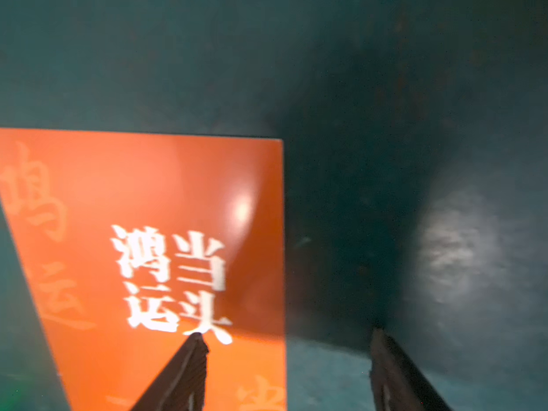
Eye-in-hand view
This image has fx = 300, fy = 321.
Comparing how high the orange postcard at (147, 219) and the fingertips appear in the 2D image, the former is higher.
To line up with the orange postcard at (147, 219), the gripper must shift left.
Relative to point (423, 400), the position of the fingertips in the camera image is higher.
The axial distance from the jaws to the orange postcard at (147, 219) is 19 millimetres.
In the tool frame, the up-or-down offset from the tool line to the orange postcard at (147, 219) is 35 millimetres up.
